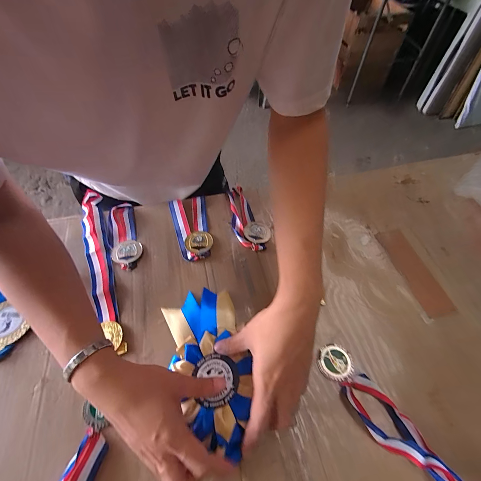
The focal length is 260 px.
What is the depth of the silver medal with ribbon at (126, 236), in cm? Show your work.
Opposite edges: (125, 203), (128, 270)
Real size ≈ 12.0 cm
Apparent size = √((128 − 125)² + (270 − 203)²) = 67 px
Depth = focal length × real size / apparent size = 260 × 12.0 / 67 = 46.6 cm
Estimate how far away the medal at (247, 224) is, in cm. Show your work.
Opposite edges: (227, 192), (265, 249)
Real size ≈ 12.9 cm
Apparent size = √((265 − 227)² + (249 − 192)²) = 69 px
Depth = focal length × real size / apparent size = 260 × 12.9 / 69 = 48.6 cm
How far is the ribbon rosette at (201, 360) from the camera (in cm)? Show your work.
Opposite edges: (188, 293), (241, 458)
Real size ≈ 22.9 cm
Apparent size = √((241 − 188)² + (458 − 293)²) = 173 px
Depth = focal length × real size / apparent size = 260 × 22.9 / 173 = 34.4 cm
